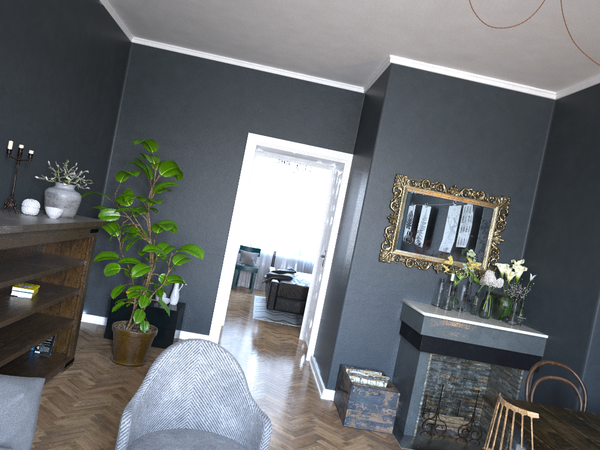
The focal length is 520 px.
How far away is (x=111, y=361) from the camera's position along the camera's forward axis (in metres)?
4.38

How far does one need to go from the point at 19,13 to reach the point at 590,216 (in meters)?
4.04

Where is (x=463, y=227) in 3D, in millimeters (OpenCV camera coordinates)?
(1428, -49, 4530)

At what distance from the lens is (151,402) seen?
231 cm

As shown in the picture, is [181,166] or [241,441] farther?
[181,166]

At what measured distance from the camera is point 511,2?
312cm

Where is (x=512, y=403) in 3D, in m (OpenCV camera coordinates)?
(1.15, 0.92, 2.80)

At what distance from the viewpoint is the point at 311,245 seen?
10159mm

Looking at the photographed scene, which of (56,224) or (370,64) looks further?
(370,64)

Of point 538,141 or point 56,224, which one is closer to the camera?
point 56,224

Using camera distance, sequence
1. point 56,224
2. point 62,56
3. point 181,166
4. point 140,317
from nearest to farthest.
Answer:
point 56,224, point 62,56, point 140,317, point 181,166

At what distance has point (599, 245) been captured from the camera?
142 inches

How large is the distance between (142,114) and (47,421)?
331 cm

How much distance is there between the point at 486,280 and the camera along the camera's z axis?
419cm

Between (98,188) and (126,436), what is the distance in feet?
12.0

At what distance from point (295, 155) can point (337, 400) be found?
9.95 ft

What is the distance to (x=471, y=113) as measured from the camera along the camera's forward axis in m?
4.52

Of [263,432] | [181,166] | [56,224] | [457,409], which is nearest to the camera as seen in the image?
[263,432]

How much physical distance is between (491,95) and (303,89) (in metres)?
1.95

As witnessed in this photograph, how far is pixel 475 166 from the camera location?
454cm

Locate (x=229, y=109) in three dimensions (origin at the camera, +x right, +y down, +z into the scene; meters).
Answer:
(-0.75, -1.31, 5.48)

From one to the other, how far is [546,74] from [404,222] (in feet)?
5.35

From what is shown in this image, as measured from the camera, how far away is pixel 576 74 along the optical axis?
4.04 metres
